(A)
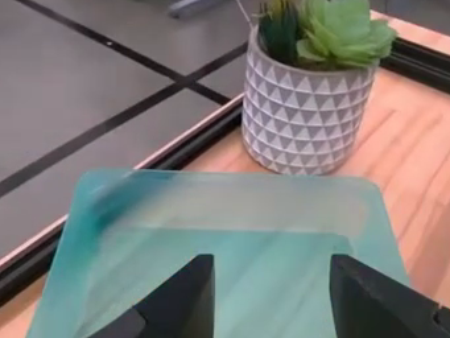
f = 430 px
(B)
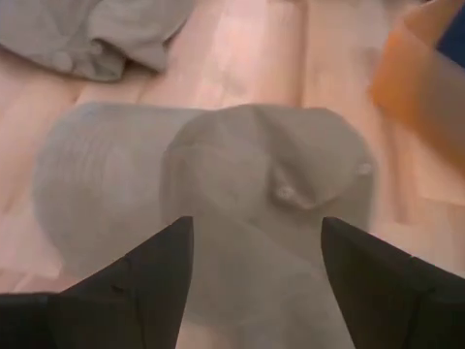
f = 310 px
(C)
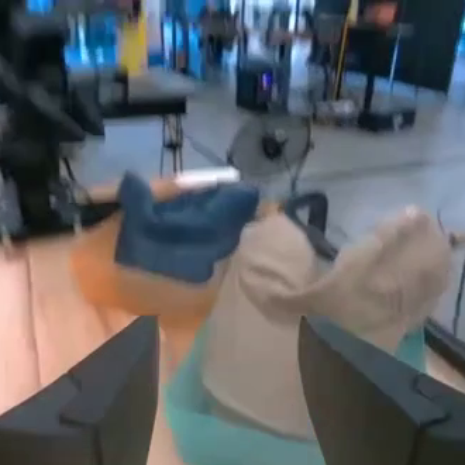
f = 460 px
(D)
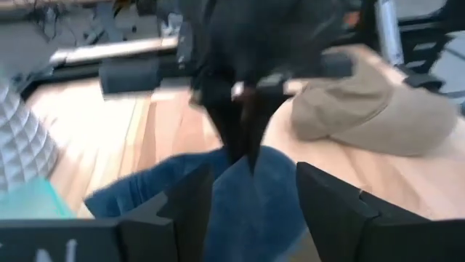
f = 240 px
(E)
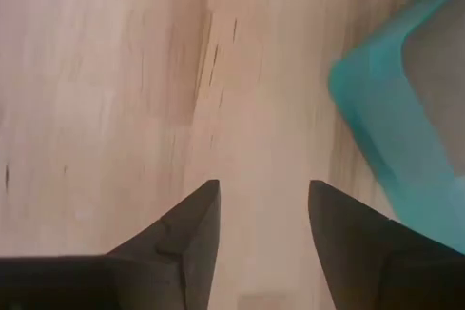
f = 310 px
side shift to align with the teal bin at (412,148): 109 mm to the right
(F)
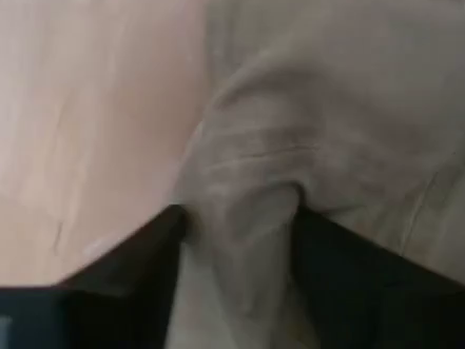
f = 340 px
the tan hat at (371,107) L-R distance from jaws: 33 mm to the right
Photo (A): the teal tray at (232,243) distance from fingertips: 288 mm
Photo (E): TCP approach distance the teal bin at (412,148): 100 mm
